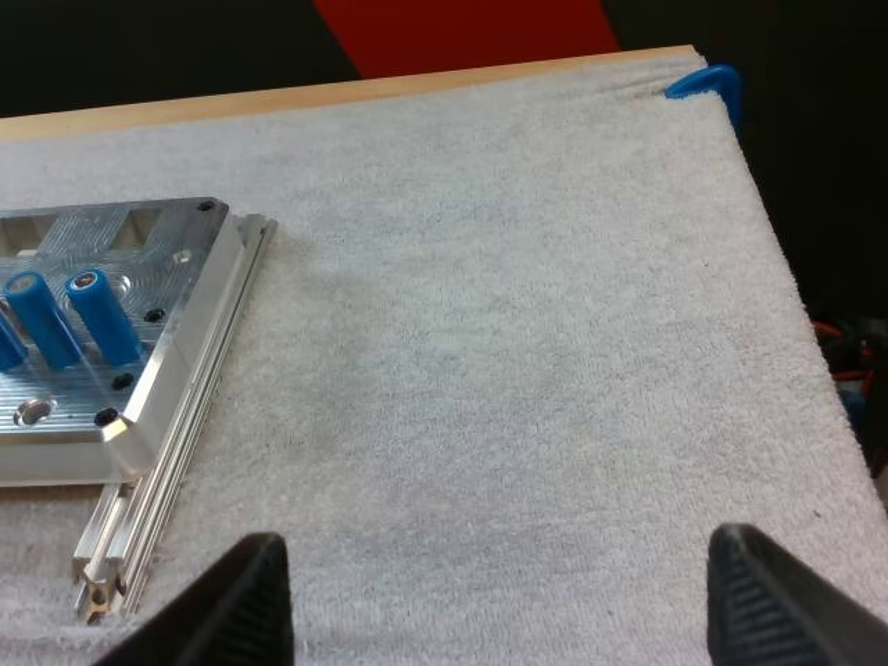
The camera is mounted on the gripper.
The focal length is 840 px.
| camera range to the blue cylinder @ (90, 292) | 39.1 cm |
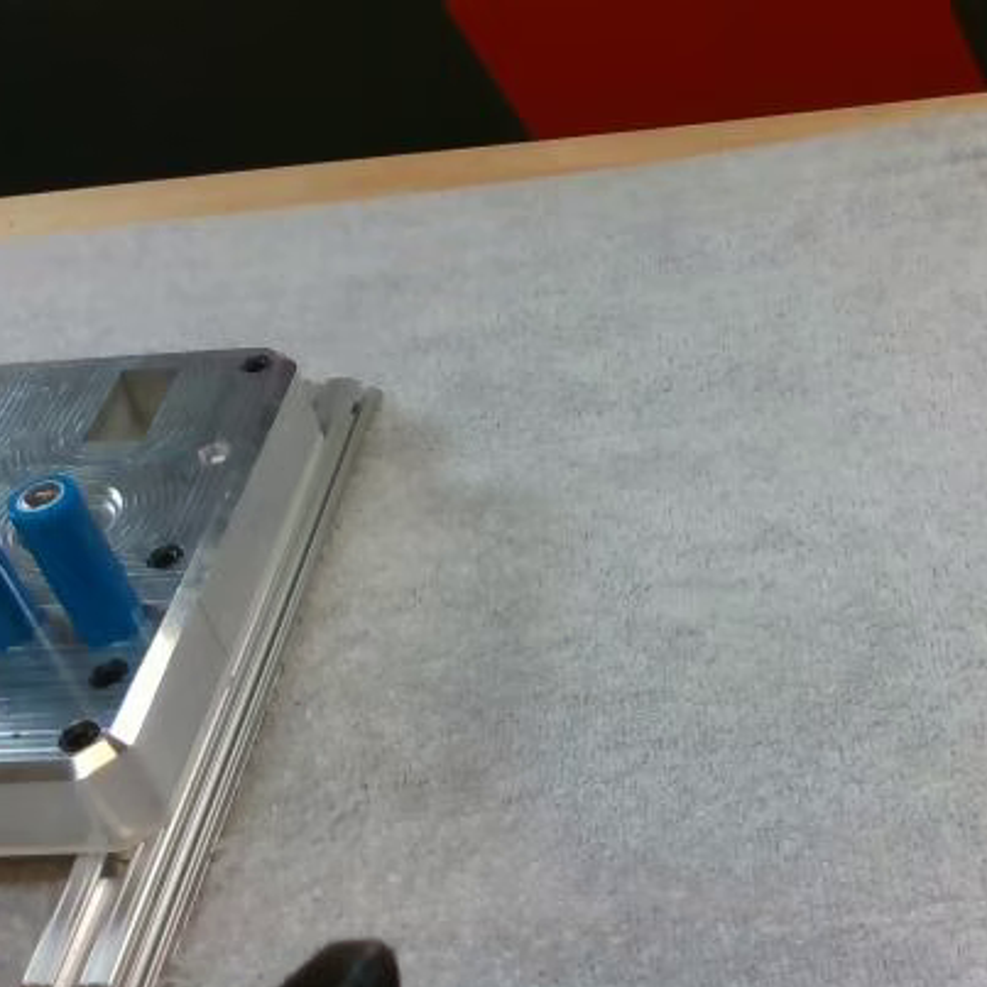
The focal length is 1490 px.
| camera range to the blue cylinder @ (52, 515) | 39.1 cm |
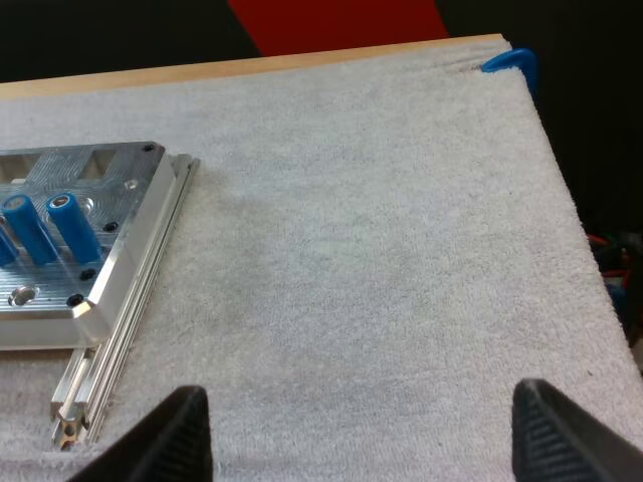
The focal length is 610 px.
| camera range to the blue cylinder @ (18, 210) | 38.8 cm |
